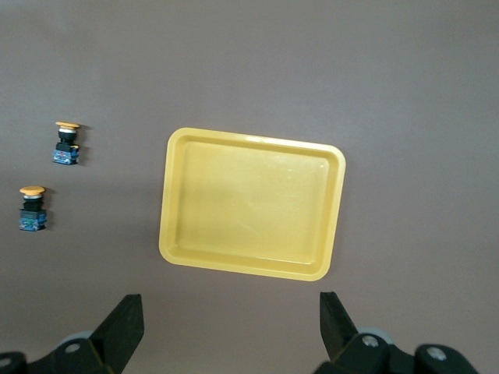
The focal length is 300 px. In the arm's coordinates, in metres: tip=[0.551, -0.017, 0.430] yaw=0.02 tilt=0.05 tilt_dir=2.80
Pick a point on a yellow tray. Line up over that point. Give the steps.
Yellow tray: at (252, 202)
Where the gripper would land: (253, 196)
Offset right in the picture ≈ -0.003 m
Offset up in the picture ≈ -0.011 m
Picture right, in the arm's axes = (cos(yaw), sin(yaw)) = (cos(0.02), sin(0.02)) = (1.000, 0.020)
Picture up, in the arm's axes = (-sin(yaw), cos(yaw)) = (-0.020, 1.000)
Move = offset right × picture right + offset up × picture up = -0.003 × (1.000, 0.020) + (-0.011) × (-0.020, 1.000) = (-0.003, -0.011) m
Goal = tip + move = (0.551, -0.017) + (-0.003, -0.011) = (0.548, -0.028) m
Distance to move = √((-0.003)² + (-0.011)²) = 0.011 m
Lined up before moving (within 0.02 m)? 0.011 < 0.02, so yes
